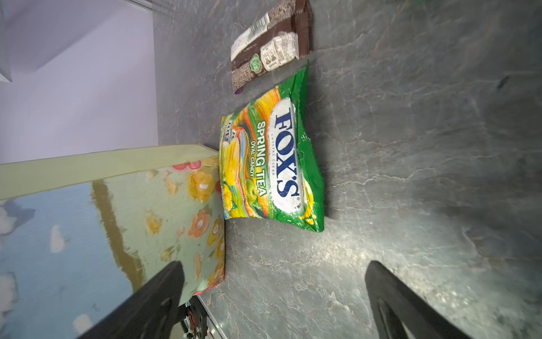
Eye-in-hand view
> Find the real distance, not the image one, between the surface at 67,109 and the surface at 395,63.
I'd say 29.7 inches.
> Find the real distance, not the image one, between the surface at 448,172 and the surface at 427,188.
I'd say 0.5 inches.
> Find the real distance, not the image one, between the surface at 209,146 and the surface at 382,210.
I'd say 11.2 inches.
> depth from camera for the surface at 294,94
Around 6.8 inches.
> Quick one: depth of the surface at 67,109?
Somewhere near 20.3 inches.
> Is distance camera to the surface at 427,188 smaller than 2 inches? True or false?
False
